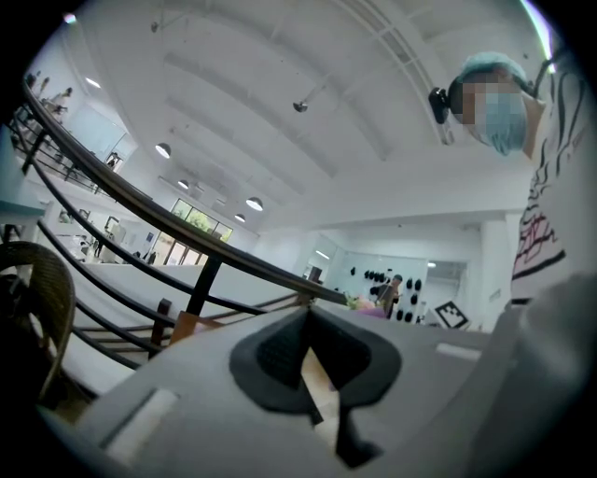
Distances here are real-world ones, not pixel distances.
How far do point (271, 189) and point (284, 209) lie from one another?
2.740 feet

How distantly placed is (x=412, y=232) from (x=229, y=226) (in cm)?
706.4

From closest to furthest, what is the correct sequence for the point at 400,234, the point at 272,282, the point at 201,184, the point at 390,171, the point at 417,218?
1. the point at 272,282
2. the point at 417,218
3. the point at 390,171
4. the point at 400,234
5. the point at 201,184

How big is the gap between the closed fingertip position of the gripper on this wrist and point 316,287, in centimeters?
74.6

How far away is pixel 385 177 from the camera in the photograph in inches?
92.53

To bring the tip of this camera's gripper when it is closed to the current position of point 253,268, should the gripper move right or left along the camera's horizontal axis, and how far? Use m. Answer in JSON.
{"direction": "left", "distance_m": 0.222}

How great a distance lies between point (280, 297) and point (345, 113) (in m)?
3.496

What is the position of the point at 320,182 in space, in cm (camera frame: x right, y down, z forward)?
(57.3, -170.0, 406.4)

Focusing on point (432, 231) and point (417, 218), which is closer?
point (417, 218)

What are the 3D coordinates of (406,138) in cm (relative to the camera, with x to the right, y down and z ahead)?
(205.9, -197.1, 203.7)

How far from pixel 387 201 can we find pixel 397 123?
157.3cm

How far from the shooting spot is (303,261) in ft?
12.302

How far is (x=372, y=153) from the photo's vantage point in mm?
2715

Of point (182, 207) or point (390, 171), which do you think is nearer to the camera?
point (390, 171)

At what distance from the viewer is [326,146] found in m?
3.013

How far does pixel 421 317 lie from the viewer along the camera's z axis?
9.872 ft

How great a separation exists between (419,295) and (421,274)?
1.895ft

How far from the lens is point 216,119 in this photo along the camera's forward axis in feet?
9.323

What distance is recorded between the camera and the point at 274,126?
2.790m

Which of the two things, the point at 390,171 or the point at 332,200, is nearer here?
the point at 390,171

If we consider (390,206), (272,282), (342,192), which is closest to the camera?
(272,282)

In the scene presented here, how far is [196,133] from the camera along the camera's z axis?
3.174 meters

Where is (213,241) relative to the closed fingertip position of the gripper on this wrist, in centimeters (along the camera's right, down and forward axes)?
(-35.4, -4.3, 39.0)

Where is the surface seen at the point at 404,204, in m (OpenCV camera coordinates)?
(1.542, -0.507, 1.810)

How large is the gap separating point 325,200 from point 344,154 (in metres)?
1.242

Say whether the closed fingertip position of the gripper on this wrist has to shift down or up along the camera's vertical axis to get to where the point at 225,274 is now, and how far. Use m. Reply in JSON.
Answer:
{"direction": "down", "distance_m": 0.446}

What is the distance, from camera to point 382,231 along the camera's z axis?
4.469 meters
